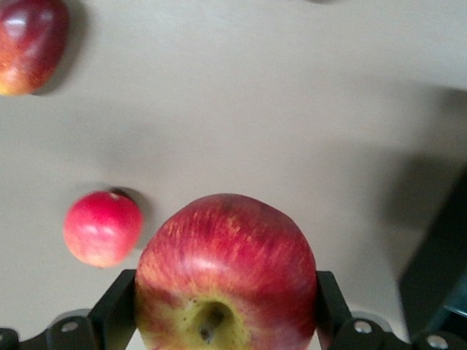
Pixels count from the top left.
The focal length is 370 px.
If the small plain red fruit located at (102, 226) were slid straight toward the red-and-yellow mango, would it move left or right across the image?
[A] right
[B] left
[B] left
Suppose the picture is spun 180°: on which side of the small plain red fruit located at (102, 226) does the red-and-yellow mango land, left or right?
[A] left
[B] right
[B] right
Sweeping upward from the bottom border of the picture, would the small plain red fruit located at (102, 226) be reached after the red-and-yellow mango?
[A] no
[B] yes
[A] no
